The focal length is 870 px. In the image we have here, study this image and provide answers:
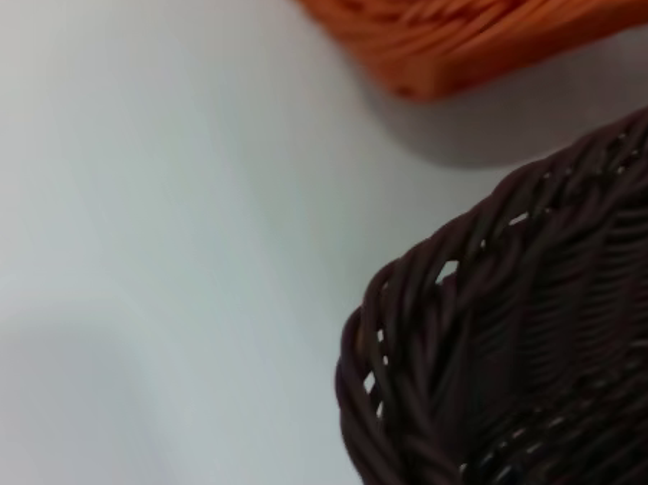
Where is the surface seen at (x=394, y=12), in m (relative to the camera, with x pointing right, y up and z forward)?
(0.018, 0.060, 0.226)

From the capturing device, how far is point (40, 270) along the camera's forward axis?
0.314 meters

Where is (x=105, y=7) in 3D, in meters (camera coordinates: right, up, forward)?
(-0.084, 0.091, 0.334)

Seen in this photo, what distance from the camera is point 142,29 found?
0.333 metres

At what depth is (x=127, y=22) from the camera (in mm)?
333

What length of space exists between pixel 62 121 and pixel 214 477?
14.2 centimetres

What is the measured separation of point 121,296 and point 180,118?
0.070 meters

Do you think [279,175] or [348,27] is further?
[279,175]

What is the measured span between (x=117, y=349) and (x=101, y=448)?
3.4 centimetres

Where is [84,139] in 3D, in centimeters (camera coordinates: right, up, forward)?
(-9.0, 3.8, 32.4)

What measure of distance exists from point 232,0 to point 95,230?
0.340 feet

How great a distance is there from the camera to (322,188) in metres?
0.324

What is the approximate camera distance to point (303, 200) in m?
0.322

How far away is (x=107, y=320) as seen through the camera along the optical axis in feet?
1.025

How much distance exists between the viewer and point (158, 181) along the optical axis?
0.322 m

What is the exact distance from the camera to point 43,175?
32.1 cm

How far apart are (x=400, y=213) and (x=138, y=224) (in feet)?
0.317

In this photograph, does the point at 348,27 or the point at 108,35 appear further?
the point at 108,35

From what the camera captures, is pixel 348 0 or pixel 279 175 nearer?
pixel 348 0

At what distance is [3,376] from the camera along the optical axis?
30.8cm

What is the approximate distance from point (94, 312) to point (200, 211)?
0.053 meters
